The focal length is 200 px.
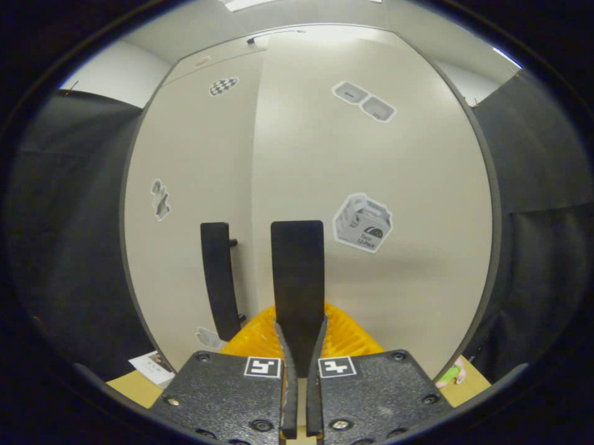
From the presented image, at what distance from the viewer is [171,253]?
21.5cm

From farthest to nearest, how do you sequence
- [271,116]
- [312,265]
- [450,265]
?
1. [271,116]
2. [450,265]
3. [312,265]

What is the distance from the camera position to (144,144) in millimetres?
228

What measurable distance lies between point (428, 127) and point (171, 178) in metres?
0.314

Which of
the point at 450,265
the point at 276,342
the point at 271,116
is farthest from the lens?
the point at 271,116

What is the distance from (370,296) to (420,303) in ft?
0.187

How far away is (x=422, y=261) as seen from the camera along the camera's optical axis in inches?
6.21

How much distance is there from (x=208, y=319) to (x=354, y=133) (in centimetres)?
29.8

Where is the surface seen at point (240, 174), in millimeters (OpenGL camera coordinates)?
(-60, 58, -200)

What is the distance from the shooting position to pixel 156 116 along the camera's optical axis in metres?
0.231

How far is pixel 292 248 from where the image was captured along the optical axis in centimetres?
12.1

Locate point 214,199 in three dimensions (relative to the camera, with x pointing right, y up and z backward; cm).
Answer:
(-9.1, 2.9, -20.4)

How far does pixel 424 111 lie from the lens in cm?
15.7

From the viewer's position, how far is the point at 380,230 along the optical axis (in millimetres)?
166

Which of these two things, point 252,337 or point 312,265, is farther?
point 312,265

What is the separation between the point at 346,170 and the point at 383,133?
62 mm

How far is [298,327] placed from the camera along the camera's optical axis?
11.5 cm

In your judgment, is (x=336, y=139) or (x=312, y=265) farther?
(x=336, y=139)

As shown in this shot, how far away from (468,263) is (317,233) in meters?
0.174

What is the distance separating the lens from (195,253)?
0.686 feet

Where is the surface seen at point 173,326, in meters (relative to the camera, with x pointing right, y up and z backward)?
(-0.194, -0.181, -0.225)

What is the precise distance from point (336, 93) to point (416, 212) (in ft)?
0.554
